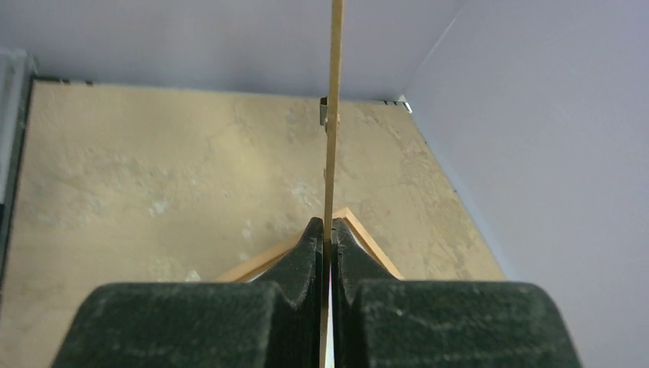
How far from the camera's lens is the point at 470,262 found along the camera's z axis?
1.964 ft

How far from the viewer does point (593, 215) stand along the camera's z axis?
1.670ft

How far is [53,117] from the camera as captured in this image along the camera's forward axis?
0.46 meters

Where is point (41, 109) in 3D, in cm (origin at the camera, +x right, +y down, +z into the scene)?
(-40.8, -11.3, 46.4)

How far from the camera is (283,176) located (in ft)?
1.81

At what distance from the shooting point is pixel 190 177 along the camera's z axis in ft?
1.60

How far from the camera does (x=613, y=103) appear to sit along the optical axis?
1.579 ft

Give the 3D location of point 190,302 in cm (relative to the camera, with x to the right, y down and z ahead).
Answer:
(-1.4, 1.1, 3.3)

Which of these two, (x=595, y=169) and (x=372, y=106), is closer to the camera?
(x=595, y=169)

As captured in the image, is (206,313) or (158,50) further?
(158,50)

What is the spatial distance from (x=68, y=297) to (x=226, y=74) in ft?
1.47

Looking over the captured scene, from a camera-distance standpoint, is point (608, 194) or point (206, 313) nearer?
point (206, 313)

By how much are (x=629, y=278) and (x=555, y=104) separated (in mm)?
285

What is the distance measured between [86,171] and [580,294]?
758 millimetres

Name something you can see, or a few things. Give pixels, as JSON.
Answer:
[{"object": "thin board", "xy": [334, 92]}]

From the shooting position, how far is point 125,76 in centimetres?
57.3

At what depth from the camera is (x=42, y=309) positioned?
339mm

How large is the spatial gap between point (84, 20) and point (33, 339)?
1.417 ft
